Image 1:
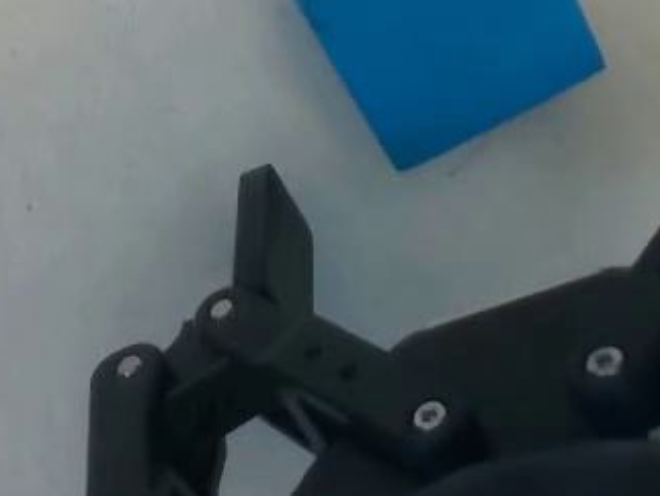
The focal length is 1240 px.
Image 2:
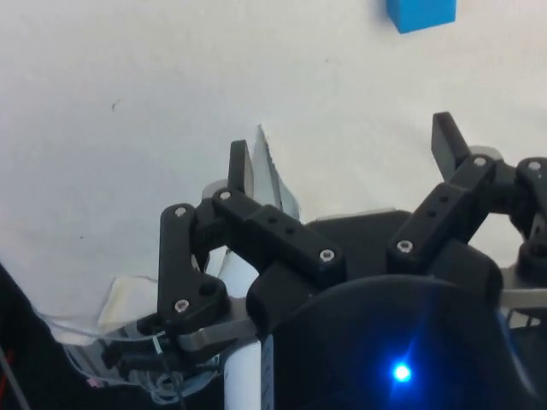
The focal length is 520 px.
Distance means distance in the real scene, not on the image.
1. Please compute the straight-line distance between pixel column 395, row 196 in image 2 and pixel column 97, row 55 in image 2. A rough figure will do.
39 centimetres
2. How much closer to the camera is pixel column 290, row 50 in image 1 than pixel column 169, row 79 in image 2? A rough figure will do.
23 centimetres
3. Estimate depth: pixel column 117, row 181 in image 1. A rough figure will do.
33 centimetres
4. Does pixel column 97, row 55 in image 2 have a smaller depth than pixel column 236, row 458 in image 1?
no
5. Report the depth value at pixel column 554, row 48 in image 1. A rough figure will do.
26 centimetres
